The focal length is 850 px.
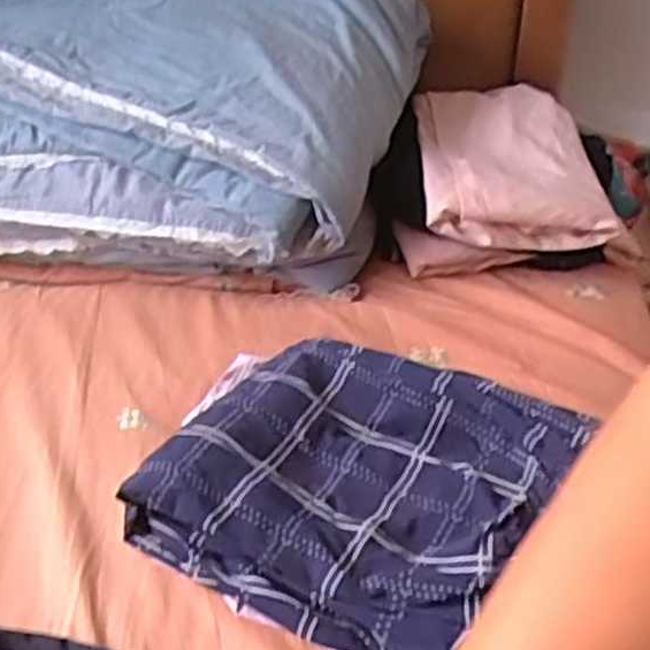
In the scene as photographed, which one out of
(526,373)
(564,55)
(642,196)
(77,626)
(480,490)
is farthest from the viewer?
(642,196)

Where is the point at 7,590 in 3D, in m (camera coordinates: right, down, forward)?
(-0.194, 0.163, 0.501)

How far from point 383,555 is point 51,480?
0.242 metres

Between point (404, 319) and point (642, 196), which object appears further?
point (642, 196)

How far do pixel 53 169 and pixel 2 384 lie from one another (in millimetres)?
225

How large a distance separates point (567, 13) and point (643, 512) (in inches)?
37.88

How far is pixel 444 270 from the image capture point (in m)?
0.850

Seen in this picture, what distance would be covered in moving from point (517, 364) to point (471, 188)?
19.0 centimetres

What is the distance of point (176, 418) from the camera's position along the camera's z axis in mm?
665

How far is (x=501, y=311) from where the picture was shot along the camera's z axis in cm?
79.7

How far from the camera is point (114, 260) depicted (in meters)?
0.810

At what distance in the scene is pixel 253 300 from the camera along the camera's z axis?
82.8cm

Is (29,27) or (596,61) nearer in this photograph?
(29,27)

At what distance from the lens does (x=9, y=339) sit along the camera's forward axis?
0.746 meters

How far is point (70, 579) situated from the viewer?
50.8 centimetres

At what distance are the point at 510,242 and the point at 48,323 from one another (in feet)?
1.439

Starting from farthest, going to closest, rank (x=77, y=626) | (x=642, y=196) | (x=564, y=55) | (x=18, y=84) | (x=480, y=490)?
(x=642, y=196) > (x=564, y=55) > (x=18, y=84) > (x=480, y=490) > (x=77, y=626)

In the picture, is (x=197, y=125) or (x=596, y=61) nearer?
(x=197, y=125)

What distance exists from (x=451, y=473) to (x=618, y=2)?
0.832m

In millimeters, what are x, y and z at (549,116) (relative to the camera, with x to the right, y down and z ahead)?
(243, -228, 972)

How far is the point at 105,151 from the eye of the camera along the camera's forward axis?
2.606 ft

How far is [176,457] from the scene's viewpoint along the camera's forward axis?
544 millimetres

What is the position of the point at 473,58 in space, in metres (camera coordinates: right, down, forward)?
(0.179, -0.326, 1.078)
